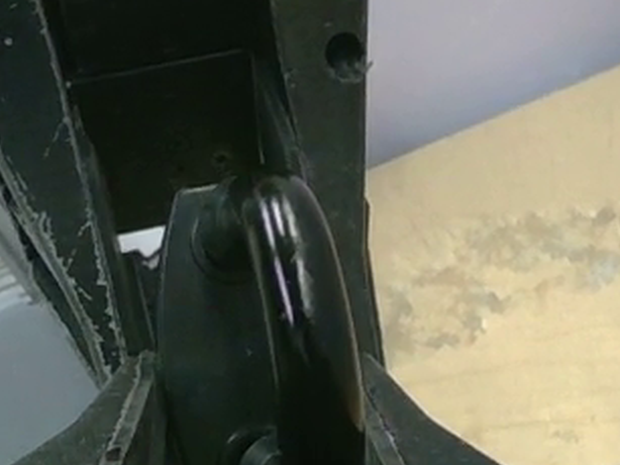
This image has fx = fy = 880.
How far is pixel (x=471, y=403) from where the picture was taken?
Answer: That's 52.3 cm.
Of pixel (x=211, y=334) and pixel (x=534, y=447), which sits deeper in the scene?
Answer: It's pixel (x=534, y=447).
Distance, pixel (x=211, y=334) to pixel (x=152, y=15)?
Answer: Around 7.8 cm.
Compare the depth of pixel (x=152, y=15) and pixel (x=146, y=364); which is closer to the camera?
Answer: Pixel (x=146, y=364) is closer.
